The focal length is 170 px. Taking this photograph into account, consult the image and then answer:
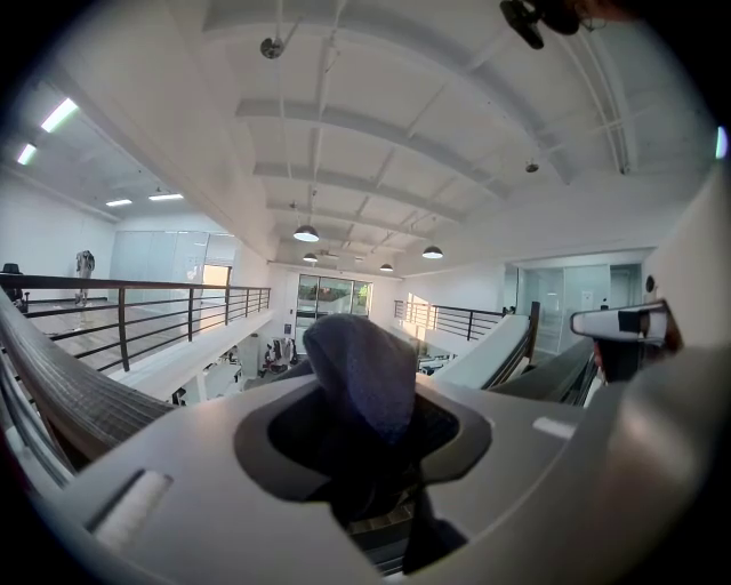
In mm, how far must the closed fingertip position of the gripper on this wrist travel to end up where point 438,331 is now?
5209

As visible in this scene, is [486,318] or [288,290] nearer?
[486,318]

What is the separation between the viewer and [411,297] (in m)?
6.427

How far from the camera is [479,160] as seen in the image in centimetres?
201.6

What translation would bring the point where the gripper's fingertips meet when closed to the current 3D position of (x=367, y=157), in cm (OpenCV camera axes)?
(3.5, -235.5, 233.2)

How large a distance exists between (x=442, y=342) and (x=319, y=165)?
511.8 cm

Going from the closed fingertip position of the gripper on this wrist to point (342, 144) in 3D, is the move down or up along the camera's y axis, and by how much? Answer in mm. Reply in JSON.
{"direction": "up", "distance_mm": 2407}

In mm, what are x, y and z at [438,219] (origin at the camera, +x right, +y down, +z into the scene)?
(1946, -1947, 4134)

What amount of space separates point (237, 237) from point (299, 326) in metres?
4.229

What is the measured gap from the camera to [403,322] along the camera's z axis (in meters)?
6.523

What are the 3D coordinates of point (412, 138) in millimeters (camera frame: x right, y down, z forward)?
(694, -2226, 1917)

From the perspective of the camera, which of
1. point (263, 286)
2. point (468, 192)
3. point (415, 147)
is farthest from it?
point (263, 286)

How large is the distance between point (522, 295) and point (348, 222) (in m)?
5.015

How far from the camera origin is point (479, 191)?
274.9 centimetres

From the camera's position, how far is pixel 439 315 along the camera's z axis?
4.875 metres

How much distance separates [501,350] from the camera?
2086 mm

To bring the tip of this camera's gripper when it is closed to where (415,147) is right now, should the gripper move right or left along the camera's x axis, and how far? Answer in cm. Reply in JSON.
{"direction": "right", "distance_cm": 71.6}

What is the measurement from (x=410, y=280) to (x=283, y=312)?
4.993 m

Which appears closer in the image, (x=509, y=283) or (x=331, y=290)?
(x=509, y=283)

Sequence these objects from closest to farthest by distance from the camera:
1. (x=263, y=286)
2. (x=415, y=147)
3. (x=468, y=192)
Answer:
(x=415, y=147), (x=468, y=192), (x=263, y=286)

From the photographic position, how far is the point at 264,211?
12.366ft

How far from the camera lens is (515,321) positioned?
7.274 feet

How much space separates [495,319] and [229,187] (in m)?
5.635

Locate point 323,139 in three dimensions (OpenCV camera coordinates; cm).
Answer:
(-63.5, -238.7, 209.6)

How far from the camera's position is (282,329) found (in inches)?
236.90

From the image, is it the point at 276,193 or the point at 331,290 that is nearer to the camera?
the point at 276,193

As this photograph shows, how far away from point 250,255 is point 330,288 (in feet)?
10.859
